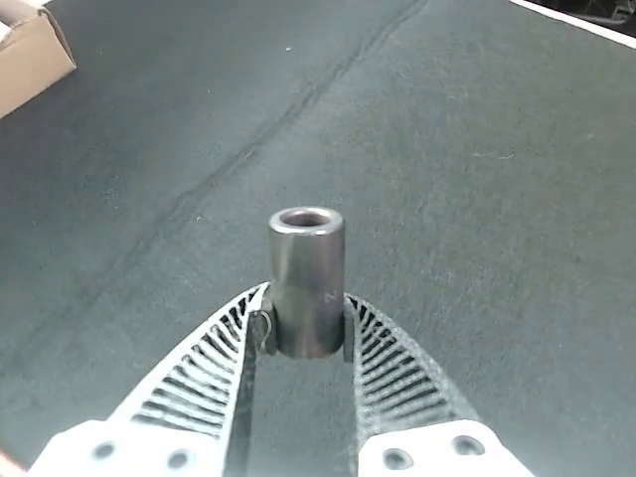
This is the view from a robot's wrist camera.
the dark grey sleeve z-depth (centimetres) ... 11.4
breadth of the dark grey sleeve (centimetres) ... 1.9
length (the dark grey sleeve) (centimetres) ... 4.1
